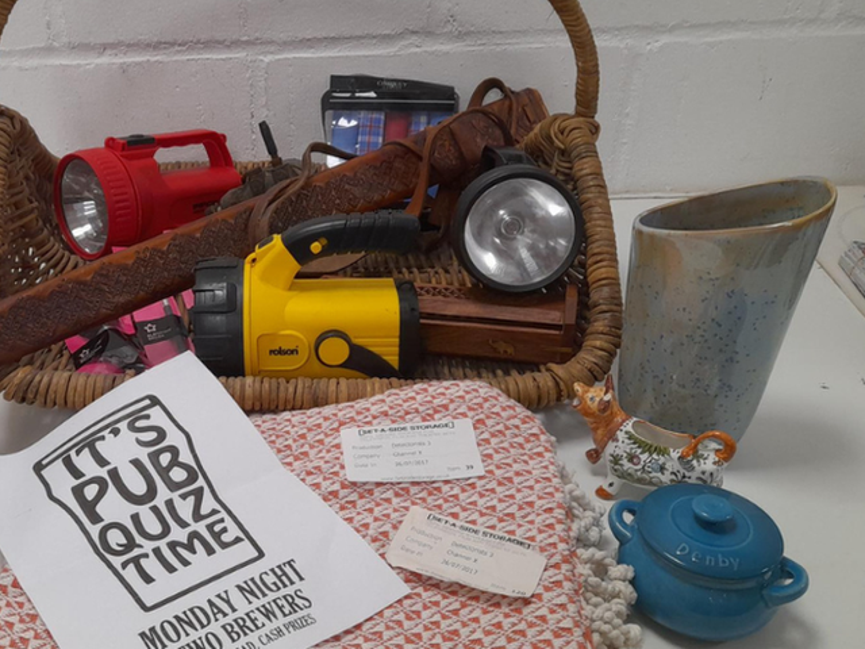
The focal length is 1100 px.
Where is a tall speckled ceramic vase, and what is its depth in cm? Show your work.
Pixel: (715, 300)
Edges: (653, 422), (777, 181)
Apparent size = √((777 − 653)² + (422 − 181)²) = 271 px
True size ≈ 21.6 cm
Depth = focal length × true size / apparent size = 1100 × 21.6 / 271 = 87.7 cm
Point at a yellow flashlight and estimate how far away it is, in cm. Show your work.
Pixel: (310, 308)
Edges: (193, 325), (412, 287)
Apparent size = √((412 − 193)² + (325 − 287)²) = 222 px
True size ≈ 19.4 cm
Depth = focal length × true size / apparent size = 1100 × 19.4 / 222 = 96.1 cm
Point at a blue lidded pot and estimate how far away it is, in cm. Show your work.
Pixel: (706, 561)
Edges: (610, 513), (788, 602)
Apparent size = √((788 − 610)² + (602 − 513)²) = 199 px
True size ≈ 13.6 cm
Depth = focal length × true size / apparent size = 1100 × 13.6 / 199 = 75.2 cm
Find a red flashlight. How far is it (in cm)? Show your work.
Pixel: (135, 189)
Edges: (58, 214), (231, 161)
Apparent size = √((231 − 58)² + (214 − 161)²) = 181 px
True size ≈ 19.0 cm
Depth = focal length × true size / apparent size = 1100 × 19.0 / 181 = 115.5 cm
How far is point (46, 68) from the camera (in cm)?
130.4
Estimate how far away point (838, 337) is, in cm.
109.3
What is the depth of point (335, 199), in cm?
111.4
